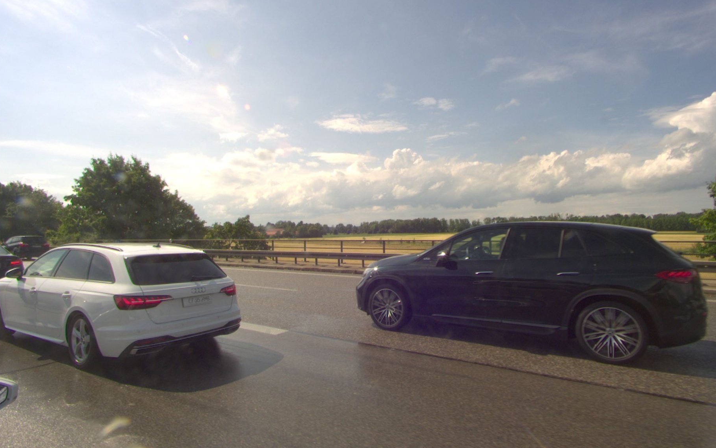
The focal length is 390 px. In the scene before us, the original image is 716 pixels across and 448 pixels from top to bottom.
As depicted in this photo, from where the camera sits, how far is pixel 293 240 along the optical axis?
20.4m

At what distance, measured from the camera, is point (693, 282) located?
13.7ft

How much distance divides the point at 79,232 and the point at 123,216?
28.7 feet

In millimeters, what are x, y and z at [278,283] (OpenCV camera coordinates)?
(-2535, 1824, 12247)

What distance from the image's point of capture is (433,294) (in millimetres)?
5677

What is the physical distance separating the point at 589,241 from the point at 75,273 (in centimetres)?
673

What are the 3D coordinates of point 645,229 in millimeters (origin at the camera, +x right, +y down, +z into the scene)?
(3378, 64, 4517)

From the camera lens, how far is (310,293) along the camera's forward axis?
10.1m

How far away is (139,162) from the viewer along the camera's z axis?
37745 mm

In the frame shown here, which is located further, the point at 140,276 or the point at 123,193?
the point at 123,193

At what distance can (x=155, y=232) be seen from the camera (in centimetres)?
3620

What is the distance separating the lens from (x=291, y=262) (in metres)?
19.9

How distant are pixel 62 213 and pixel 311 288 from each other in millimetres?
53765

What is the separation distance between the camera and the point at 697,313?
4046 millimetres

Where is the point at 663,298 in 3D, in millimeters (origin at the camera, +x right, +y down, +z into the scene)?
(3374, 786, 4222)

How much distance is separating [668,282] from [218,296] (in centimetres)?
523

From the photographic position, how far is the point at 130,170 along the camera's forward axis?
38015 millimetres

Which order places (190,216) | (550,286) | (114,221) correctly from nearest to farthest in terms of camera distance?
(550,286)
(114,221)
(190,216)

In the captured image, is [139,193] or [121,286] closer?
[121,286]

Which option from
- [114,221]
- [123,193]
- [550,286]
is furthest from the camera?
[114,221]

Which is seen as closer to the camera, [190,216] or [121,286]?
[121,286]

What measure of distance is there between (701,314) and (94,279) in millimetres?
6840

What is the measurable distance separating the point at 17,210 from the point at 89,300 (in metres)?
57.1
